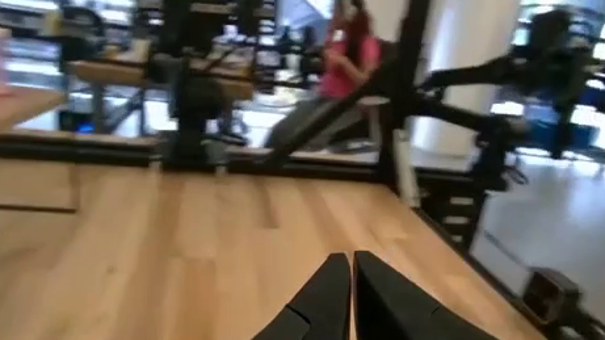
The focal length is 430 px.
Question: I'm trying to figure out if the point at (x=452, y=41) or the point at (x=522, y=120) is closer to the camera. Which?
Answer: The point at (x=522, y=120).

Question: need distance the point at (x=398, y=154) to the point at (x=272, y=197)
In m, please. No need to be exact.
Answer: About 0.26 meters.

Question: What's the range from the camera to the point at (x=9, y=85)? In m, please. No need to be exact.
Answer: About 0.47 meters.

